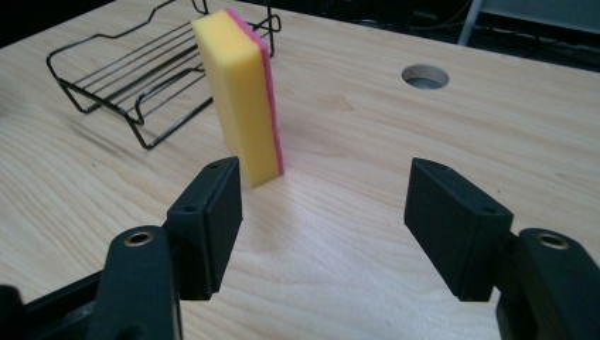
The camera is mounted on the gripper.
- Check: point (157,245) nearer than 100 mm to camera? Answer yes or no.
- Yes.
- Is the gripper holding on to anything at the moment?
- No, nothing
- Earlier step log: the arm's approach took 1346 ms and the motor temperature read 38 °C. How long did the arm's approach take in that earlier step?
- The arm's approach took 1346 ms.
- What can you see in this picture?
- There is a yellow and pink sponge, a black wire rack, a wooden table with a round hole, and the black jaws of a gripper.
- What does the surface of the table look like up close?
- It is pale with a light wood-grain pattern.
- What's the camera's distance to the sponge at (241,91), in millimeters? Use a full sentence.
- The sponge at (241,91) appears at a camera distance of 188 mm.
